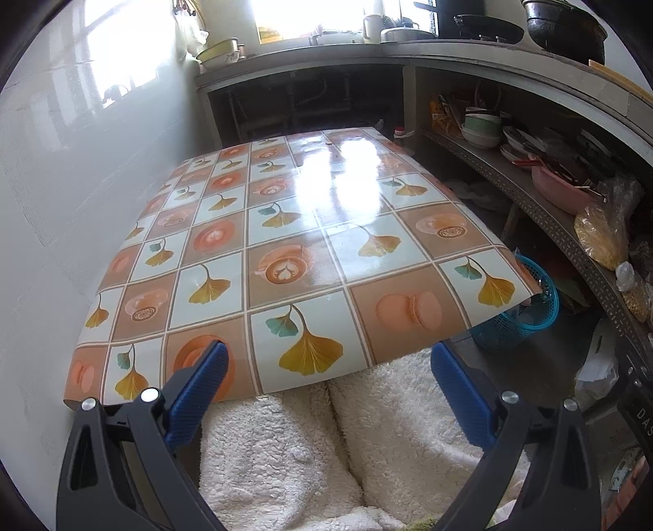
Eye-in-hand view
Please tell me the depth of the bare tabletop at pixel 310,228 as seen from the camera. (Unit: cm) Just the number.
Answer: 30.9
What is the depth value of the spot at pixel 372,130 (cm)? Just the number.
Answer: 57.5
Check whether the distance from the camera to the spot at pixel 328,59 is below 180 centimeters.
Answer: Yes
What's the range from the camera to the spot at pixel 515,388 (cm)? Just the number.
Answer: 50.2
